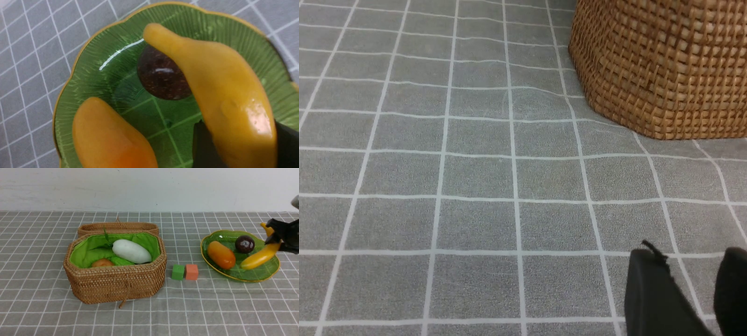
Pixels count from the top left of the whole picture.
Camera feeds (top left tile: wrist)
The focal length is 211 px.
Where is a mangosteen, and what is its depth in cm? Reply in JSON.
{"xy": [161, 77], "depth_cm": 20.4}
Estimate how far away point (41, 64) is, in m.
0.348
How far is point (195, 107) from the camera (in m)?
0.241
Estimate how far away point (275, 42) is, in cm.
22.5
